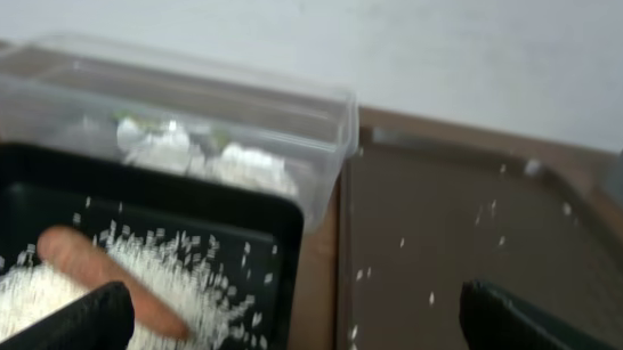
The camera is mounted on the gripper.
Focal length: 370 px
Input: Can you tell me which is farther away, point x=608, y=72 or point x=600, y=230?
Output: Point x=608, y=72.
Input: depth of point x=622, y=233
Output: 44.5cm.
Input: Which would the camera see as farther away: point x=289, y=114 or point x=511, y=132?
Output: Point x=511, y=132.
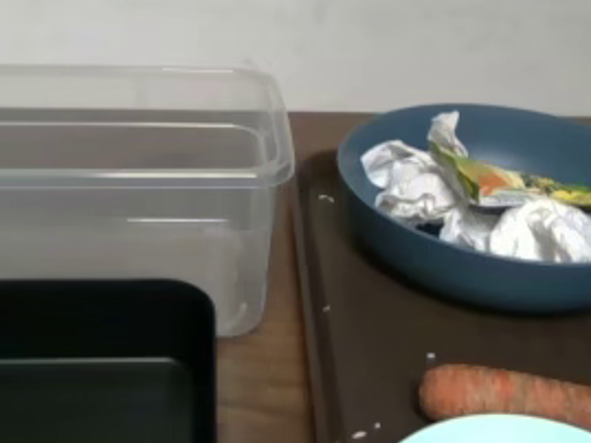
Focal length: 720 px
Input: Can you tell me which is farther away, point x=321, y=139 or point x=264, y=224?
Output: Point x=321, y=139.
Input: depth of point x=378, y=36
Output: 59.3cm.
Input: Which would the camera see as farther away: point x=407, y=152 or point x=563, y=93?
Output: Point x=563, y=93.
